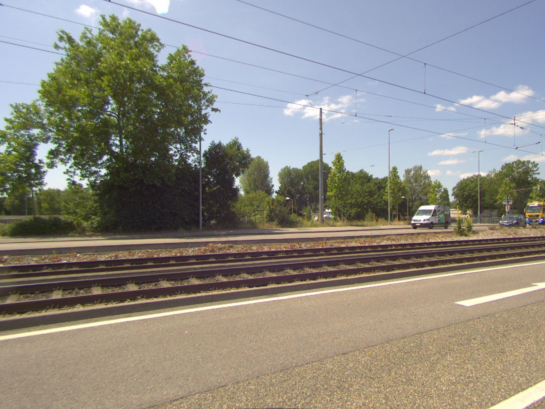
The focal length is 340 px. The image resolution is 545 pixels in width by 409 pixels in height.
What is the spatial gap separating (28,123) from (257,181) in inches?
679

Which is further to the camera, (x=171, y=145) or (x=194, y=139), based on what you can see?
(x=171, y=145)

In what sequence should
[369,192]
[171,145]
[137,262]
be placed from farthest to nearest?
1. [369,192]
2. [171,145]
3. [137,262]

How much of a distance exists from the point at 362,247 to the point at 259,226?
16907mm

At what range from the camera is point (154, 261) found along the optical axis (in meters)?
9.17

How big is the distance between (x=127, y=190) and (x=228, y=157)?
8577 millimetres

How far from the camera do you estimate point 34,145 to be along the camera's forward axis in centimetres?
2168

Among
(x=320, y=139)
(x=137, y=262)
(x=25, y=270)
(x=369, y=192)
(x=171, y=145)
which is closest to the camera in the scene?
(x=25, y=270)

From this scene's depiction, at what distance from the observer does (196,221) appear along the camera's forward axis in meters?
28.3

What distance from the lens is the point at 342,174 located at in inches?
1526

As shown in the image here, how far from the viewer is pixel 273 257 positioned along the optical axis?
1005cm

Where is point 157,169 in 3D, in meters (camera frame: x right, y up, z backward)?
(-8.19, 2.38, -23.98)

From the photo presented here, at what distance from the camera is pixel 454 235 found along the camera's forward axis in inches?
822

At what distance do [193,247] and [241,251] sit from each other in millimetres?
1776

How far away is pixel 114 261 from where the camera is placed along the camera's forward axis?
994cm

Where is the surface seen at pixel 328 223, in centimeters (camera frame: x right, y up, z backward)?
(593, -197, -3541)

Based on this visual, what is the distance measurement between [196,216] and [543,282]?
27.7 meters

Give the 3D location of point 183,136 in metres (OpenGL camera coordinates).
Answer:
(-7.89, 5.81, -29.91)

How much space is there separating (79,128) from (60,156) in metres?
4.09

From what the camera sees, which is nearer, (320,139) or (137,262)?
(137,262)

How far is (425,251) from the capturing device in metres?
12.6

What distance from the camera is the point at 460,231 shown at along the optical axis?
886 inches

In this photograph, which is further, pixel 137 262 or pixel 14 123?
pixel 14 123
